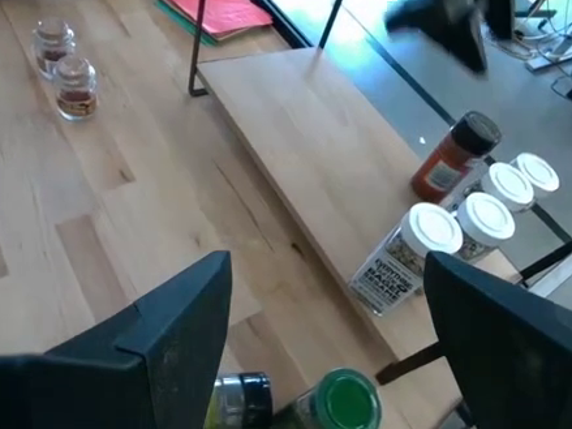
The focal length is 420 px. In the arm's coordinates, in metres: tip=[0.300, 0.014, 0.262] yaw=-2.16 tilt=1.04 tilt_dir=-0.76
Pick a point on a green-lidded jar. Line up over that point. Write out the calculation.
Green-lidded jar: pixel (342, 398)
Spot straight below the gripper: below the picture
Error right in the picture: about 0.073 m
Error up in the picture: about 0.008 m
Picture right, in the arm's axes = (cos(yaw), sin(yaw)) = (cos(-2.16), sin(-2.16)) = (-0.556, -0.831)
Picture up, in the arm's axes = (-sin(yaw), cos(yaw)) = (0.831, -0.556)
Move = error right * picture right + error up * picture up = 0.073 * (-0.556, -0.831) + 0.008 * (0.831, -0.556) = (-0.034, -0.065) m
Target = tip + move = (0.300, 0.014) + (-0.034, -0.065) = (0.266, -0.051) m
Distance to move = sqrt((-0.034)^2 + (-0.065)^2) = 0.073 m
Lined up before moving (within 0.02 m)? 0.073 >= 0.02, so no
